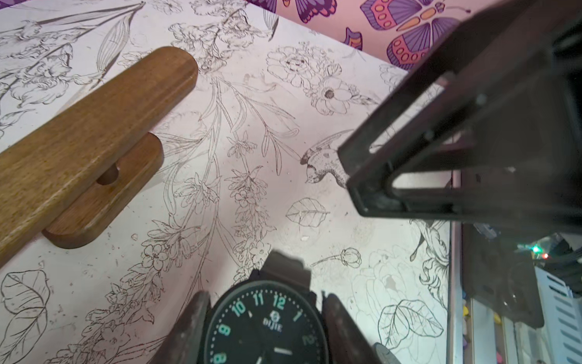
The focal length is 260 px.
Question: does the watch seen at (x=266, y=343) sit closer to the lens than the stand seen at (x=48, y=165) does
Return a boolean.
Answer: True

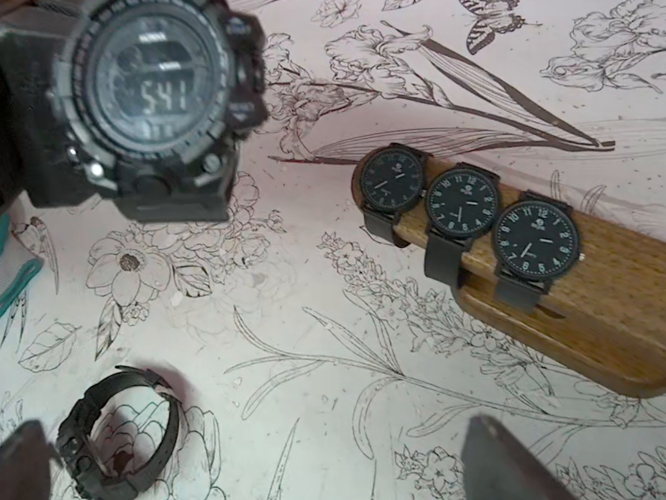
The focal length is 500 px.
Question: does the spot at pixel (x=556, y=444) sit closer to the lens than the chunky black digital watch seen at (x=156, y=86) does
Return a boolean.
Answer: False

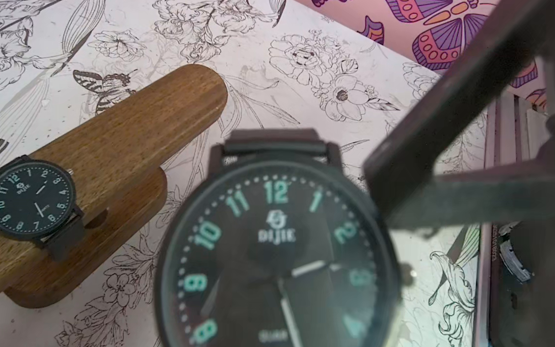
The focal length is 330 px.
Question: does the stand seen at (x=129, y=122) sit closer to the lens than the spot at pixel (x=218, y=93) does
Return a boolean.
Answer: True

